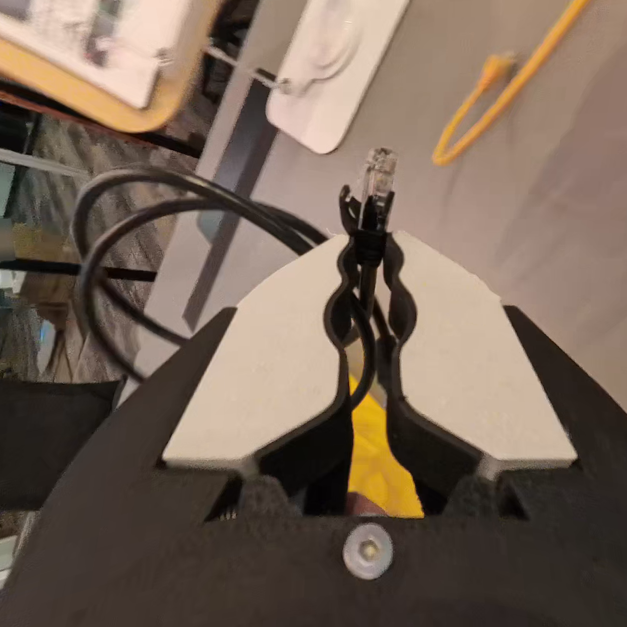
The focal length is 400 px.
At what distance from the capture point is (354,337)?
24.9 centimetres

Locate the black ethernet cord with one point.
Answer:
[102, 249]

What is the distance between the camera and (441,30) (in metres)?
0.326

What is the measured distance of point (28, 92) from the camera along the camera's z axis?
1621 mm

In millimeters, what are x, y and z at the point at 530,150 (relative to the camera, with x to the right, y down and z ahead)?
(162, -121, 265)

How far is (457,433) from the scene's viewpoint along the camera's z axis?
0.216ft

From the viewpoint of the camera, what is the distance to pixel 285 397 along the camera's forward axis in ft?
0.250

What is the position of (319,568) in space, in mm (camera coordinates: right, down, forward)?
(2, 29, 51)

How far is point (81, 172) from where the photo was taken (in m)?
3.827

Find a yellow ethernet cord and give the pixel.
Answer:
(562, 23)

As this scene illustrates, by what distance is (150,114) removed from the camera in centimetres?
36.4

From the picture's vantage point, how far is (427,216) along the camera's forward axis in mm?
333
